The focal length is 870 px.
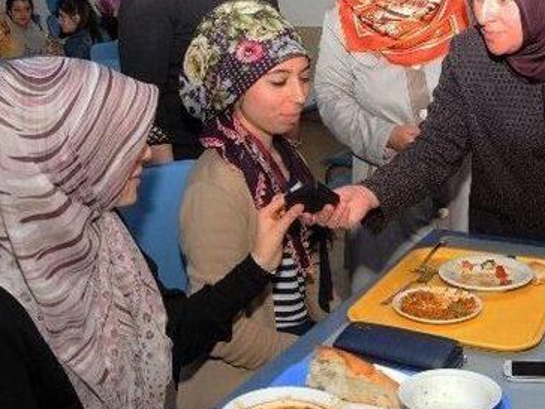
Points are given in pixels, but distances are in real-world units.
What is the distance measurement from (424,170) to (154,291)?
0.72 m

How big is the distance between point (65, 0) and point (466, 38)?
4.81m

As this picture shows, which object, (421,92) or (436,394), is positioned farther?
(421,92)

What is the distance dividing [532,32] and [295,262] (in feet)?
2.38

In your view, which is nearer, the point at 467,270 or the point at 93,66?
the point at 93,66

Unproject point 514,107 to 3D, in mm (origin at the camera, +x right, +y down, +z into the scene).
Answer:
(523, -210, 1856)

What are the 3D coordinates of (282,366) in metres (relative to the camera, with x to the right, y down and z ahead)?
(0.02, 0.27, 1.49)

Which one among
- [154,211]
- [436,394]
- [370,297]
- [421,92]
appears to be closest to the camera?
[436,394]

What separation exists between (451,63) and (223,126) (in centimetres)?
54

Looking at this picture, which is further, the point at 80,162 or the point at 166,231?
the point at 166,231

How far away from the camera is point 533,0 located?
1.74 m

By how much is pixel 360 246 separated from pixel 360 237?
1.2 inches

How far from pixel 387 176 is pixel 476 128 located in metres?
0.24

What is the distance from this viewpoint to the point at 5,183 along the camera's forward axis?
1.36m

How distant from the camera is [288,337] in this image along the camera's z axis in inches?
75.5

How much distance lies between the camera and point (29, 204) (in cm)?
139

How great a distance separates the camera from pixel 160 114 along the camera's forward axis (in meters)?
2.58

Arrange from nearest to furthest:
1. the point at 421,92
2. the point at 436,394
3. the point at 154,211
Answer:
the point at 436,394, the point at 154,211, the point at 421,92

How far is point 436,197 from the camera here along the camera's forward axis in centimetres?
260

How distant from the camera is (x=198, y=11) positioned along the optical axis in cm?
252

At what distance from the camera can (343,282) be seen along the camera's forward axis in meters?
3.68

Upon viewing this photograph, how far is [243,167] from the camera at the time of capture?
189 centimetres

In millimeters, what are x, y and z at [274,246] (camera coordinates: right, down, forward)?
(5, 81, 1704)
